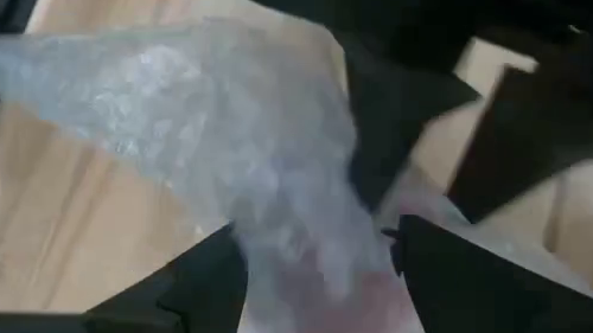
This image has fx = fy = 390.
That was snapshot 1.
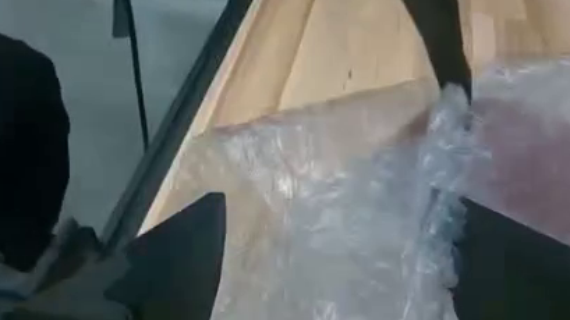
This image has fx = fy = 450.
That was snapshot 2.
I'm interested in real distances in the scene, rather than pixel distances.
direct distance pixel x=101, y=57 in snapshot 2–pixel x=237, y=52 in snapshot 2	125.0 centimeters.
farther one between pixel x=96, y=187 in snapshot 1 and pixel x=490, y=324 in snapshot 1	Pixel x=96, y=187 in snapshot 1.
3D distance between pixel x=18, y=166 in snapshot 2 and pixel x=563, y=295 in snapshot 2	77.7 centimeters.
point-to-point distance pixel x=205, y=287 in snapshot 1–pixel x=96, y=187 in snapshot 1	18.2 centimeters.
